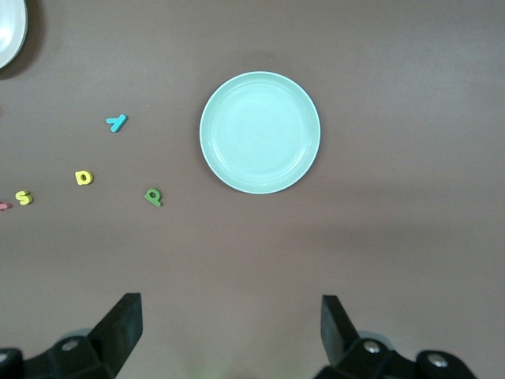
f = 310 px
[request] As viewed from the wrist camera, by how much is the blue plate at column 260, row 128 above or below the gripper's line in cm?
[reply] 12.4 up
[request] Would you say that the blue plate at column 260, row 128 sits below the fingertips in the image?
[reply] no
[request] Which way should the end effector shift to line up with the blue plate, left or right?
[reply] right
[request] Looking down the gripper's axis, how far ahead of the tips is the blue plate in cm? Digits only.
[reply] 37.3
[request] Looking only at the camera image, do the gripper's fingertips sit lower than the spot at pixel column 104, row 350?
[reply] no
